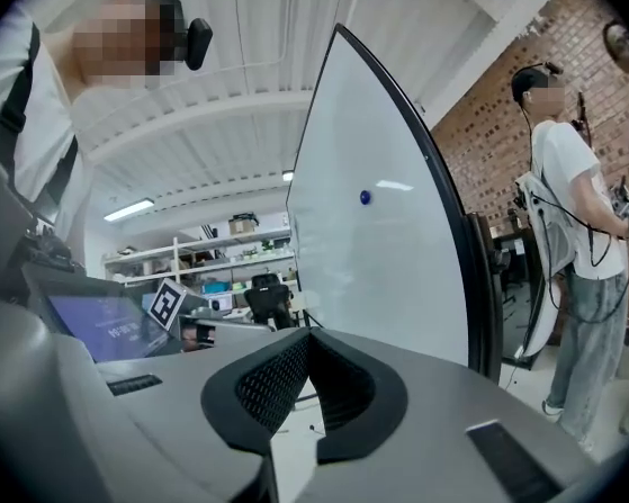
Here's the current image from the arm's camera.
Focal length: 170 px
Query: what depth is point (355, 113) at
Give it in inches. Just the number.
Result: 13.3
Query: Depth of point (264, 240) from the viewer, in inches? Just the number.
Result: 123.7
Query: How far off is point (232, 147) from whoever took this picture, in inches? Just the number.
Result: 84.2
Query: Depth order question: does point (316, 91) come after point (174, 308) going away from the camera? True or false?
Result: True
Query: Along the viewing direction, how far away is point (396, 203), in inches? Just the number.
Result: 11.5
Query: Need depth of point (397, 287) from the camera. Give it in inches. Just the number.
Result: 12.8
